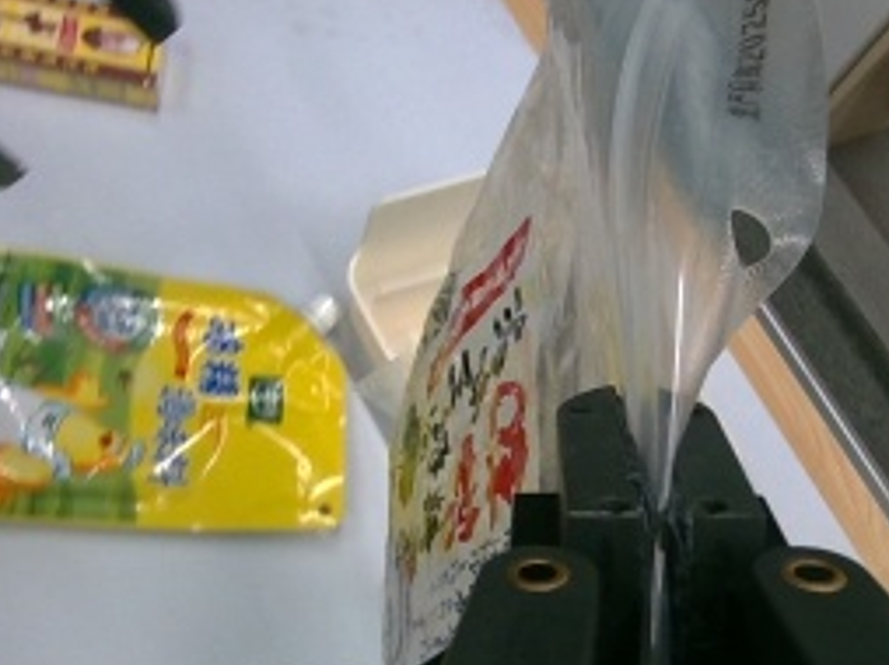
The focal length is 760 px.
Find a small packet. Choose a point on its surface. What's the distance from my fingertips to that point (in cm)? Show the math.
Where the fingertips would meet: at (621, 460), depth: about 11.2 cm
Small packet: at (127, 397), depth: about 40.0 cm
Forward = object depth - fingertip depth = 40.0 - 11.2 = 28.8 cm
Right of the fingertips: about -23.8 cm
Down from the fingertips: about -1.2 cm
Straight-line distance = sqrt(forward^2 + right^2 + down^2) = sqrt(28.8^2 + (-23.8)^2 + (-1.2)^2) = 37.4 cm
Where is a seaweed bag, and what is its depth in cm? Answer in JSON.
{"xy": [642, 218], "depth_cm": 10.4}
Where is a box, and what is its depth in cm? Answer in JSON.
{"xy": [19, 36], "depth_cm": 45.0}
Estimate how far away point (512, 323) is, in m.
0.165
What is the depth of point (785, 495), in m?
0.546
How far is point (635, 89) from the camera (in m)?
0.108
